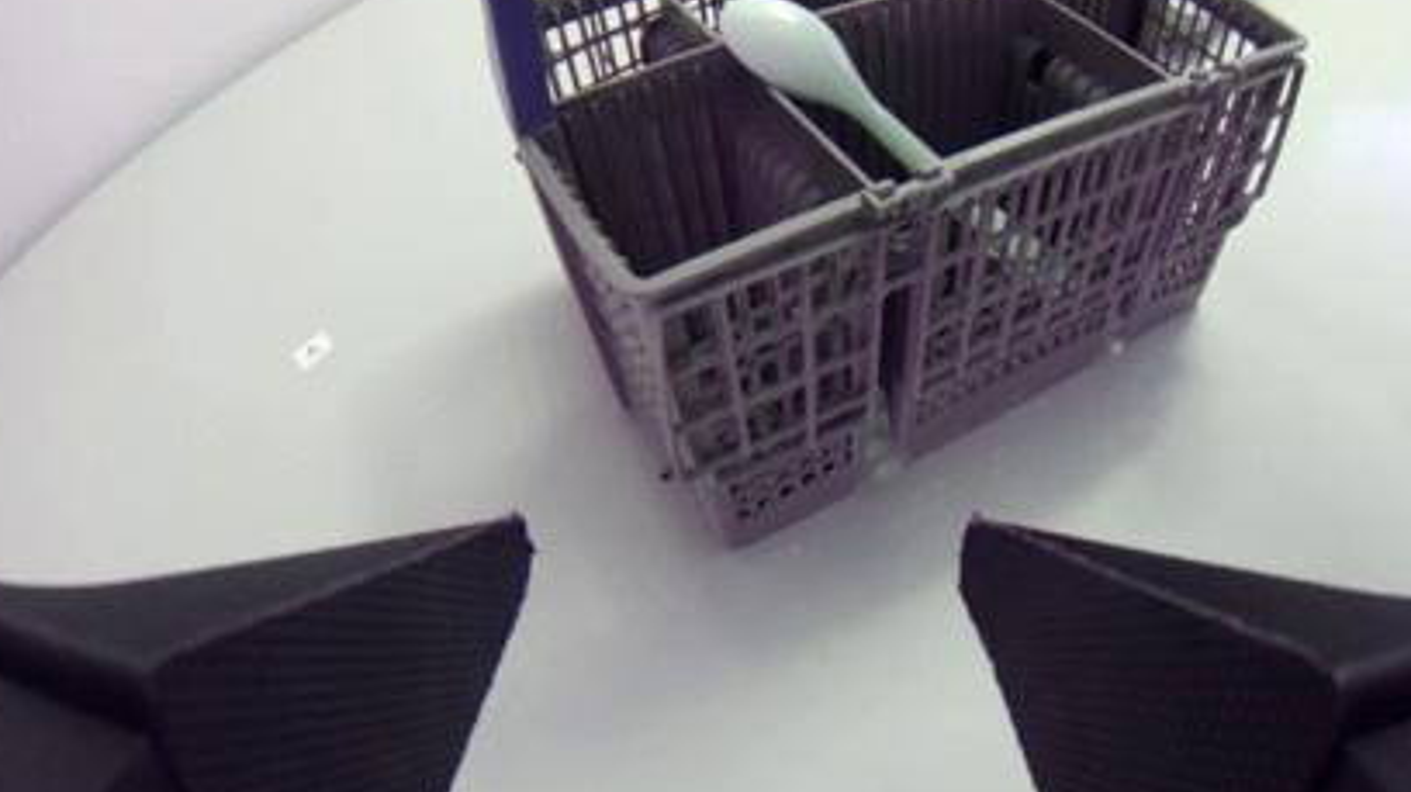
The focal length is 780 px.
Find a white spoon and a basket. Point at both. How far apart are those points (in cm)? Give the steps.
White spoon: at (790, 46), depth ≈ 19.2 cm
Basket: at (835, 299), depth ≈ 17.1 cm
Offset across the image ≈ 6.7 cm
Depth offset = 19.2 − 17.1 = 2.1 cm
Distance = √(offset across the image² + depth offset²) = √(6.7² + 2.1²) = 7.0 cm
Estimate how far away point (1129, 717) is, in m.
0.064
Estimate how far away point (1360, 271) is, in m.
0.271
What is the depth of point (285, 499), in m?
0.259
